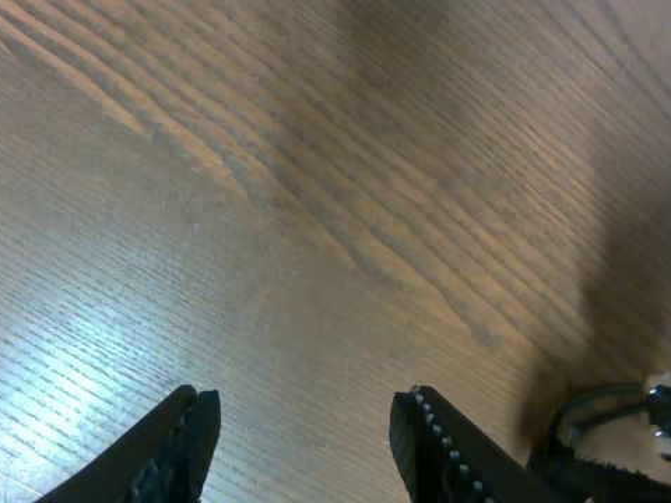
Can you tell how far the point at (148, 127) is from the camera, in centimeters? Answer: 23.4 centimeters.
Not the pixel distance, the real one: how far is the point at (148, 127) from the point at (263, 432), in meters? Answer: 0.182 meters.
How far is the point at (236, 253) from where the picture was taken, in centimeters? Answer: 25.0 centimeters.
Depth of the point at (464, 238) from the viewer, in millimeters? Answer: 285 millimeters.
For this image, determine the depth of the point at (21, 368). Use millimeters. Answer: 225 millimeters.
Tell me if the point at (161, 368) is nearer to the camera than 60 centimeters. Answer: Yes.
